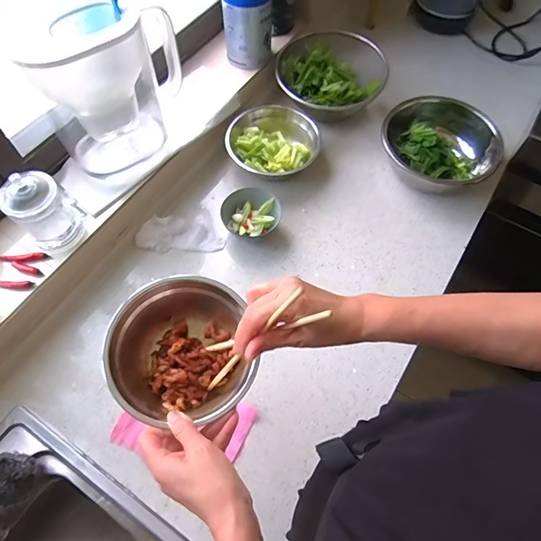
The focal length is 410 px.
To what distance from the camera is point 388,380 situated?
26.82 inches

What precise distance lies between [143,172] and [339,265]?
40.7 cm

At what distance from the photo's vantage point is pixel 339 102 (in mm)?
893

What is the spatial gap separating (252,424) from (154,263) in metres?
0.347

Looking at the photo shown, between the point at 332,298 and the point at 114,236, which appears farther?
the point at 114,236

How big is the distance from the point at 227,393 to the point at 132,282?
1.212 feet

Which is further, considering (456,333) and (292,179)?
(292,179)

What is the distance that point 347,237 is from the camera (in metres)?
0.831

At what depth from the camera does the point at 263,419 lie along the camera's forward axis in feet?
2.114

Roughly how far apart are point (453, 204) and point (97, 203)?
2.255 feet

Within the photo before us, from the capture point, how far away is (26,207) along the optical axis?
61.3 cm

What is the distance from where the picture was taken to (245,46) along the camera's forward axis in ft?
2.868

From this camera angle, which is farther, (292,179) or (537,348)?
(292,179)

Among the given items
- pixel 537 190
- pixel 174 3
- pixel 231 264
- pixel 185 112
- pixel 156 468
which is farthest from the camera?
pixel 174 3

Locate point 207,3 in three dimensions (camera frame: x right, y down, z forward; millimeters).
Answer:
(-164, -691, 1072)

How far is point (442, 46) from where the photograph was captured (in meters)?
1.200

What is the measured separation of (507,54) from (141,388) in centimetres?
127.3

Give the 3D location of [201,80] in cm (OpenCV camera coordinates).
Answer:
(-15.0, -41.1, 89.8)

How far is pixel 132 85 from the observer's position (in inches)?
26.43

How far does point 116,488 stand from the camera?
0.596m

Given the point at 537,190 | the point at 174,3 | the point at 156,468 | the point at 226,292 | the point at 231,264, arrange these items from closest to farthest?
1. the point at 156,468
2. the point at 226,292
3. the point at 231,264
4. the point at 537,190
5. the point at 174,3

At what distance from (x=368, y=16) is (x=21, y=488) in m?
1.338

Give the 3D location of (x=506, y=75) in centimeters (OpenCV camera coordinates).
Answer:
(65.3, -54.1, 114.6)
